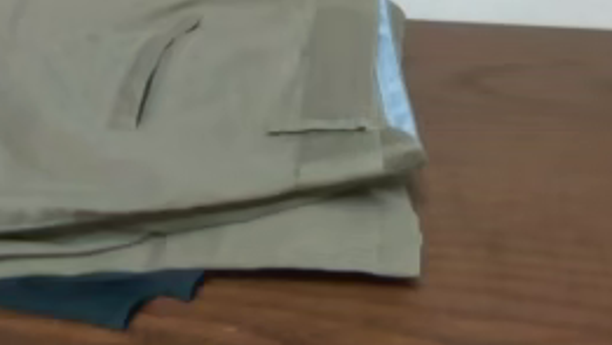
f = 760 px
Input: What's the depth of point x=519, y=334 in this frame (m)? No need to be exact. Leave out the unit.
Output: 0.32
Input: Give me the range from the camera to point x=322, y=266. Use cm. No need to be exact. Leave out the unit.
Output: 34
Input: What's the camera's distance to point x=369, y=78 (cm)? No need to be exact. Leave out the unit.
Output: 40
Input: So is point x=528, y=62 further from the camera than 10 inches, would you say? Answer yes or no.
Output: Yes
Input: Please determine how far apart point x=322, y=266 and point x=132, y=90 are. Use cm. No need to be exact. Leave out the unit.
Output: 13
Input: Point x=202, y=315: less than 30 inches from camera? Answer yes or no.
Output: Yes
